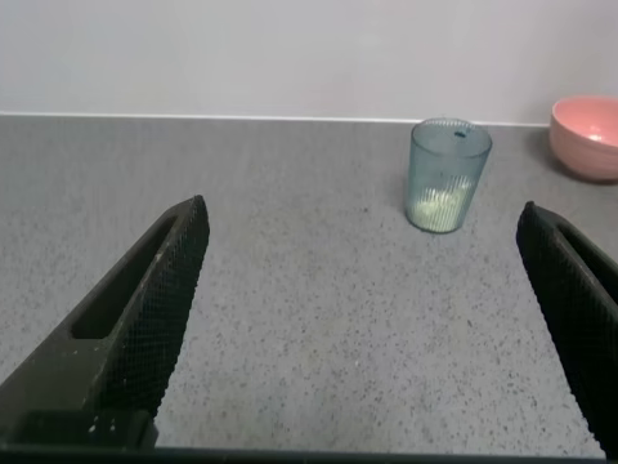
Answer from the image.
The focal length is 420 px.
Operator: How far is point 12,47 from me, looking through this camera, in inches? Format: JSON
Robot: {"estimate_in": 26.6}
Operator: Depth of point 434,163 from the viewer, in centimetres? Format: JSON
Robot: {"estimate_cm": 42.2}
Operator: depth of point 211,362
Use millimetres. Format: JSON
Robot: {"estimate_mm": 366}
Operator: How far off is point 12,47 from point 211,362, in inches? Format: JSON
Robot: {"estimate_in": 25.3}
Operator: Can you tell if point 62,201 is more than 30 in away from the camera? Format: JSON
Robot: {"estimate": false}
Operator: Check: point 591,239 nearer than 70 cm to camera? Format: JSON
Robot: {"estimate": true}
